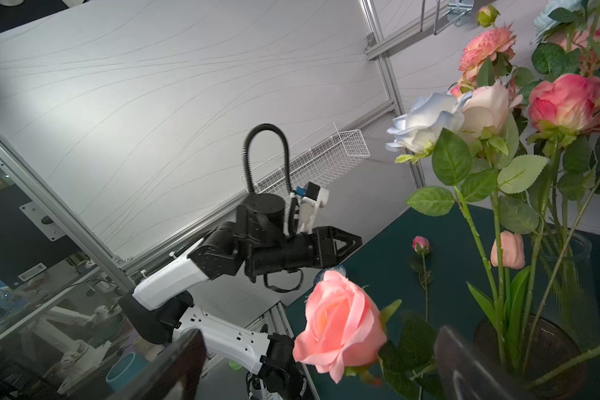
how far r the fingers from the vase at pixel (x=555, y=348)
(Unit: centimeters) About 35.2 cm from the vase at pixel (x=555, y=348).
